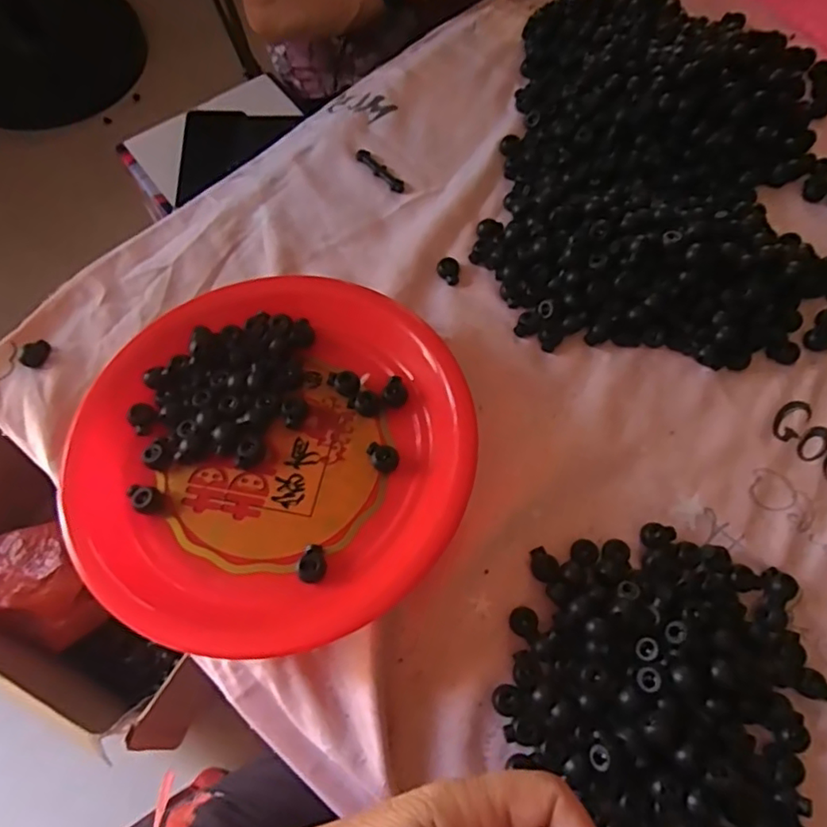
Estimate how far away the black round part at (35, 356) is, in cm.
43.8
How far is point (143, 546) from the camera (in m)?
0.38
